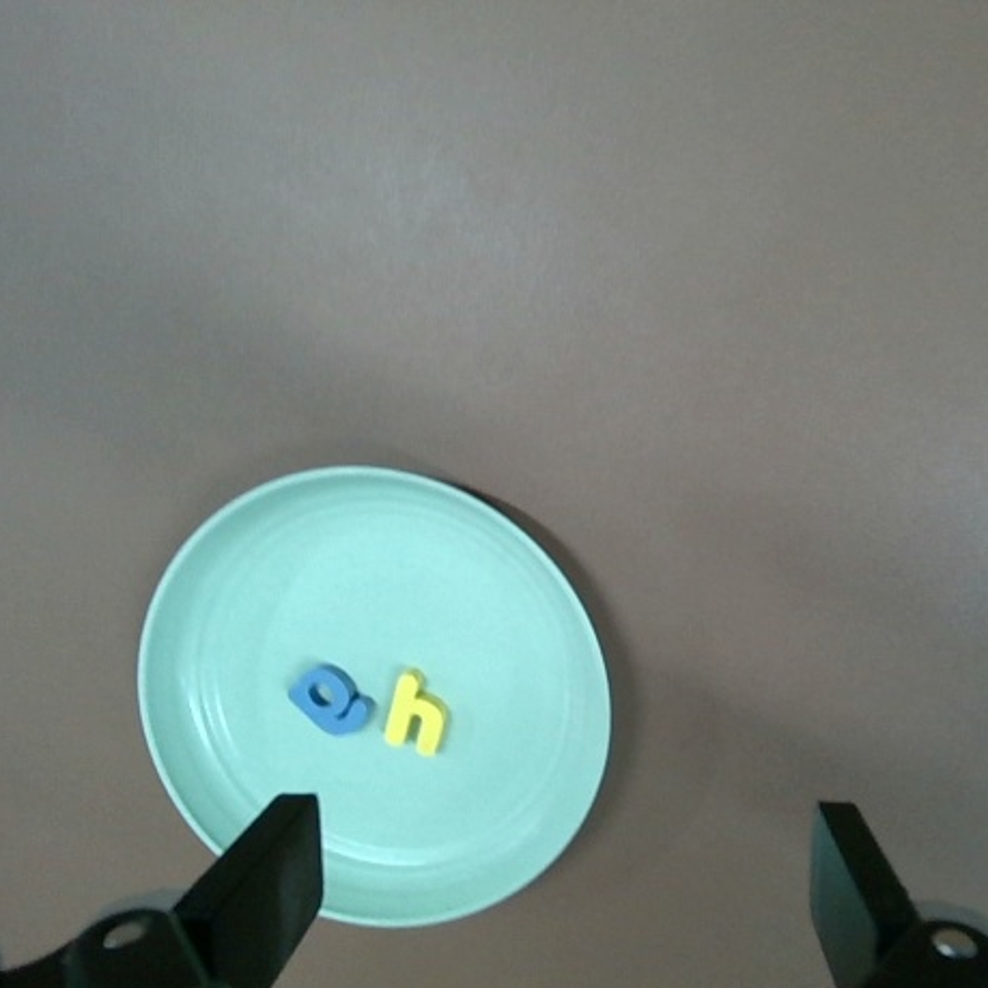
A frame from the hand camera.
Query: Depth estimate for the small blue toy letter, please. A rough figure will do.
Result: Close to 14in.
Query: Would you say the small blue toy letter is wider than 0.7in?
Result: Yes
